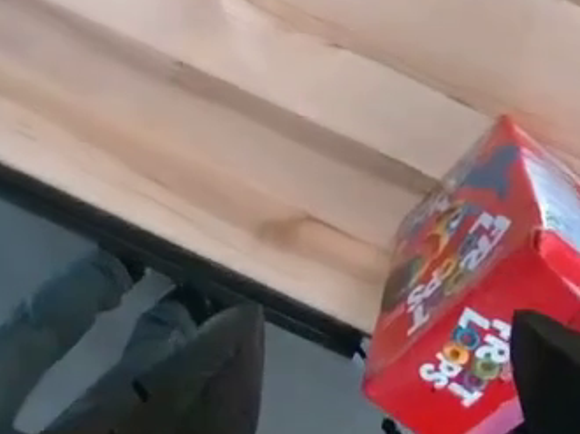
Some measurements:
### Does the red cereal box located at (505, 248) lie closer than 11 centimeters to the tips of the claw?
Yes

